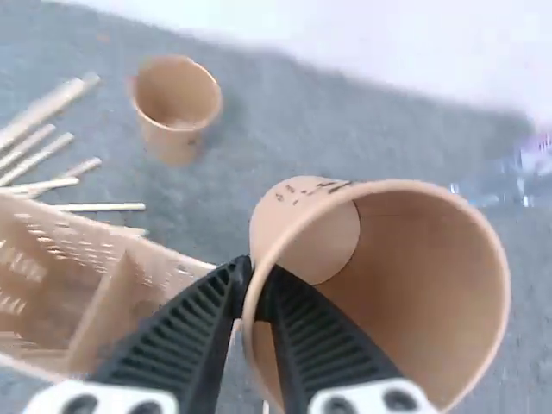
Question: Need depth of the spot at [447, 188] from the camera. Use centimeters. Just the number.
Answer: 49.5

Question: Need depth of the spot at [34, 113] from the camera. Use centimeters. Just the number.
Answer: 39.1

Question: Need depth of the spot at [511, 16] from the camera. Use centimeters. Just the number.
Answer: 43.7

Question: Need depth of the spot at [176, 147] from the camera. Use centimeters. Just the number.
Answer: 35.9

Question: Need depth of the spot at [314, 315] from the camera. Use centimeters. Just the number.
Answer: 10.4

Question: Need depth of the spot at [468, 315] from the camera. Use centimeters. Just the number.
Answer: 13.5

